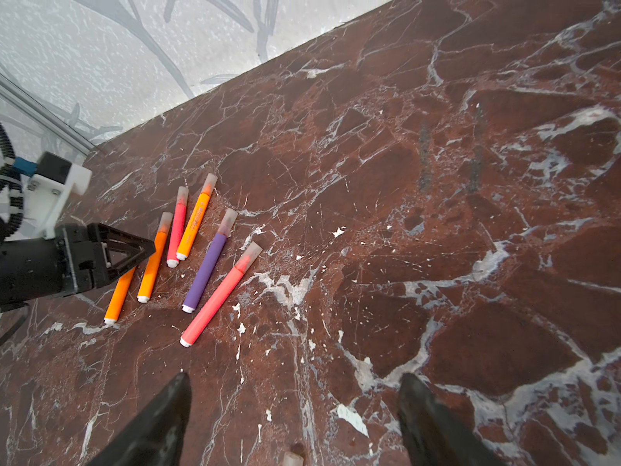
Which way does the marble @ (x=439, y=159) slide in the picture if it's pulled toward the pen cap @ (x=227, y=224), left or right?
Left.
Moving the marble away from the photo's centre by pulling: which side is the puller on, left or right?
Right.
